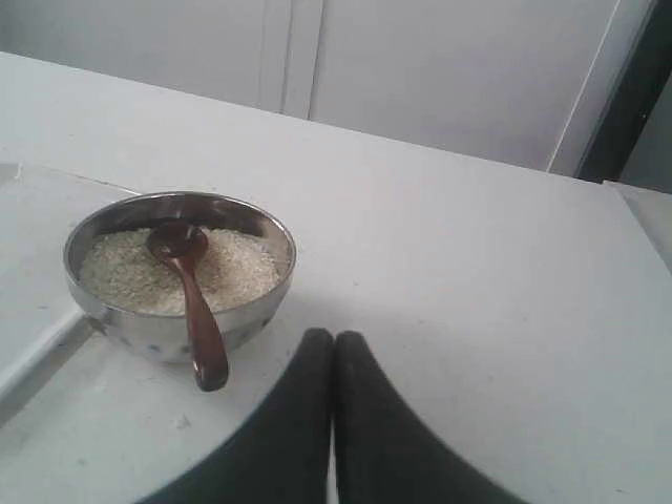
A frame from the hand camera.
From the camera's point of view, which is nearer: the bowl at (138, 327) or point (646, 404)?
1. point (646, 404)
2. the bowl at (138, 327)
2
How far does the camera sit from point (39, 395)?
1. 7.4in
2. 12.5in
2
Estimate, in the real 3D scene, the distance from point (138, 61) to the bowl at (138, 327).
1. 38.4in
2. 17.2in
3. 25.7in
1
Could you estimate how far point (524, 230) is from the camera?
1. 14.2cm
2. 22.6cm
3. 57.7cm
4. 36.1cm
3
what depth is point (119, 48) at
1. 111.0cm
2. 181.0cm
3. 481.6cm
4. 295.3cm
1
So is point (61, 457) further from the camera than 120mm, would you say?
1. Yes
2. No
1
